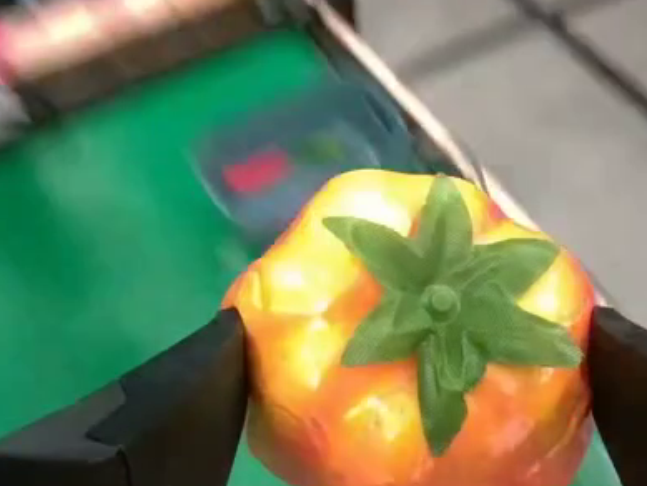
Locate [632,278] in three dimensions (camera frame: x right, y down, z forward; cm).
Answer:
(78.0, 9.0, 128.8)

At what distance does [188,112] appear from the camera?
529 millimetres

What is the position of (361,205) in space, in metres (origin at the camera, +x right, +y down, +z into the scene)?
(0.008, -0.007, 0.104)

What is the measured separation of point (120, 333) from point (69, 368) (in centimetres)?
4.1

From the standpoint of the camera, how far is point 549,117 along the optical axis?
157.9cm

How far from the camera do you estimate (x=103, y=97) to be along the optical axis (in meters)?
0.542

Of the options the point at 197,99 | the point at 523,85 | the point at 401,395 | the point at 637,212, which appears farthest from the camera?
the point at 523,85

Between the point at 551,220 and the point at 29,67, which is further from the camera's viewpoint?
the point at 551,220

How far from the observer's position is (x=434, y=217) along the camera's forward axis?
99mm

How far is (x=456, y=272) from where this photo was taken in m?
0.094

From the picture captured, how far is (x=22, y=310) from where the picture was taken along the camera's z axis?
436 mm

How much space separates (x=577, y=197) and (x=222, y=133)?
1.261 m

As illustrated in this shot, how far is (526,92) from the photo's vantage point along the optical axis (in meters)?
1.638

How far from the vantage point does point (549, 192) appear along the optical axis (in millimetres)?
1445

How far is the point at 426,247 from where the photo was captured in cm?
9.6

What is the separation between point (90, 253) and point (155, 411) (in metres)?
0.424

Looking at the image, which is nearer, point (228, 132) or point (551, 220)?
point (228, 132)

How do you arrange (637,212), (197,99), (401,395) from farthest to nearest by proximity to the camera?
(637,212)
(197,99)
(401,395)

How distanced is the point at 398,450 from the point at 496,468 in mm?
17

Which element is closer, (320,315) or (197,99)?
(320,315)

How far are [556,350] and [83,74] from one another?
22.38 inches

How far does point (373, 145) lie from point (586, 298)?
385mm

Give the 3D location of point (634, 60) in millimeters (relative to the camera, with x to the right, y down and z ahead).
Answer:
(1012, -594, 1664)
